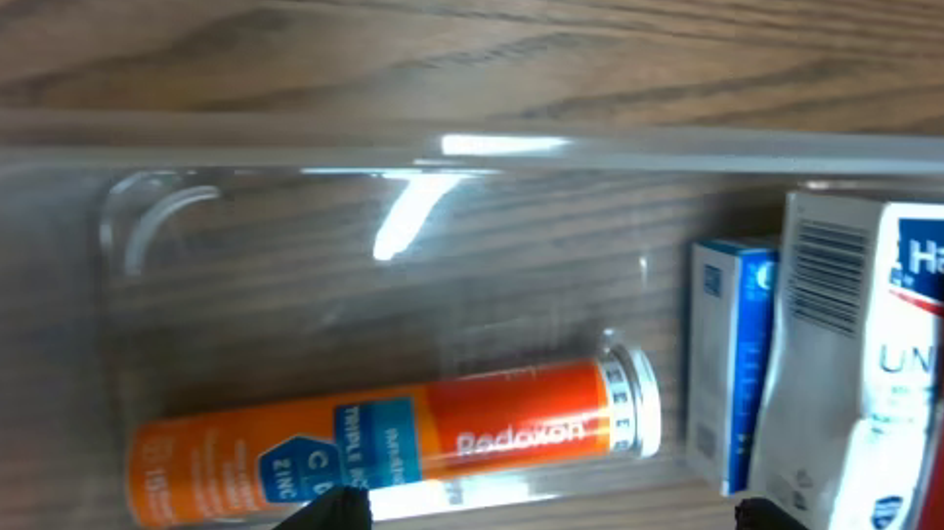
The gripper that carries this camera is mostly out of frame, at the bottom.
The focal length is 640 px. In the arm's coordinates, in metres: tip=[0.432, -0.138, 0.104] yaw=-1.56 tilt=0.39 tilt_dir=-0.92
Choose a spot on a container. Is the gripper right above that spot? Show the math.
Container: pixel (192, 263)
Spot straight below the gripper: (434, 329)
Error right in the picture ~ -0.065 m
Error up in the picture ~ 0.024 m
Picture right, in the arm's axes = (cos(yaw), sin(yaw)) = (cos(-1.56), sin(-1.56)) = (0.011, -1.000)
Picture up, in the arm's axes = (-sin(yaw), cos(yaw)) = (1.000, 0.011)
Move = error right * picture right + error up * picture up = -0.065 * (0.011, -1.000) + 0.024 * (1.000, 0.011) = (0.023, 0.065) m
Target = tip + move = (0.432, -0.138) + (0.023, 0.065) = (0.455, -0.073) m
Distance to move = sqrt(0.023**2 + 0.065**2) = 0.069 m
Lined up (within 0.02 m)? 0.069 >= 0.02, so no
